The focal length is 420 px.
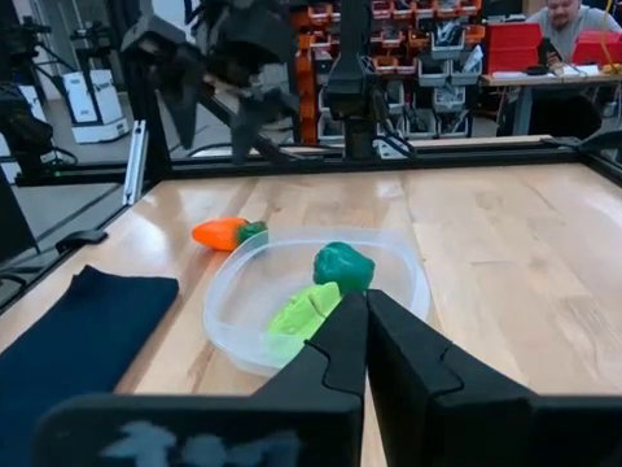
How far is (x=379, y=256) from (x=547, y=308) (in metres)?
0.160

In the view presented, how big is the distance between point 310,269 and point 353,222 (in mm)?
154

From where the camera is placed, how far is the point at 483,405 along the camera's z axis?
0.042m

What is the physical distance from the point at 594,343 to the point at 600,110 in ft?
9.435

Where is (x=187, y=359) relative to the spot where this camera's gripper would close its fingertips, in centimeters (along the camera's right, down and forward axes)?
(-11.6, 8.6, 23.9)

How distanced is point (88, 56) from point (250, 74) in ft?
13.592

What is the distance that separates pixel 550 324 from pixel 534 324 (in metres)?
0.013

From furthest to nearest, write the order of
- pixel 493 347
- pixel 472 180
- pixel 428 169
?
1. pixel 428 169
2. pixel 472 180
3. pixel 493 347

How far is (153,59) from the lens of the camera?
1.252ft

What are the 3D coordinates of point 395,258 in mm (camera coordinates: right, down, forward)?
(81, 24, 396)

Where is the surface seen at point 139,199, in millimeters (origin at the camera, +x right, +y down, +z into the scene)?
(-290, -58, 714)

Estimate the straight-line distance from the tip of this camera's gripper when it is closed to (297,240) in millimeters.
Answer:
320

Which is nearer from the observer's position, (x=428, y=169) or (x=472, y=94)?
(x=428, y=169)

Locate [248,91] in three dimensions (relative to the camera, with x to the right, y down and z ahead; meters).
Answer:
(-0.066, -0.151, 0.446)

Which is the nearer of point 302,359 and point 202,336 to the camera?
point 302,359

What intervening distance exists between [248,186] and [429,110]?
223.4 cm

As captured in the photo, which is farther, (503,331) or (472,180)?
(472,180)

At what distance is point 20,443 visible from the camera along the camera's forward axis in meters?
0.270

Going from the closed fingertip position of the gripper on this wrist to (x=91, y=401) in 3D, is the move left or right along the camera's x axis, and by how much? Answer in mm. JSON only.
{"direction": "left", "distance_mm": 31}

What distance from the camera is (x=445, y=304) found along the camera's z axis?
0.390 metres

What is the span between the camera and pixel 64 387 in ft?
1.029

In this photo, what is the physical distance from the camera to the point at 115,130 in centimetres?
413.0

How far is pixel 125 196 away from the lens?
2.287 ft

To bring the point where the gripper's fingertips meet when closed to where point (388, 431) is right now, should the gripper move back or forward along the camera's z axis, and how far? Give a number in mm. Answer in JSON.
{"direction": "back", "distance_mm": 30}

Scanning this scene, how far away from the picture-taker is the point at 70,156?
85.6 centimetres

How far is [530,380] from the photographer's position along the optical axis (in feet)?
0.986

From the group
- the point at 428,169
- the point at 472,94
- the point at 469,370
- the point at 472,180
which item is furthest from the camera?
the point at 472,94
